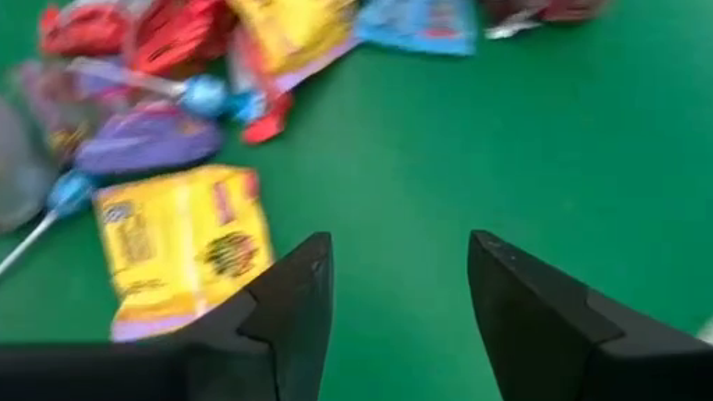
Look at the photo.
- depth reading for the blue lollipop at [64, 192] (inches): 8.9
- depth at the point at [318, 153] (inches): 9.9
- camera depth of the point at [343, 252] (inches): 9.3
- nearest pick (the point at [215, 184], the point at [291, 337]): point at [291, 337]
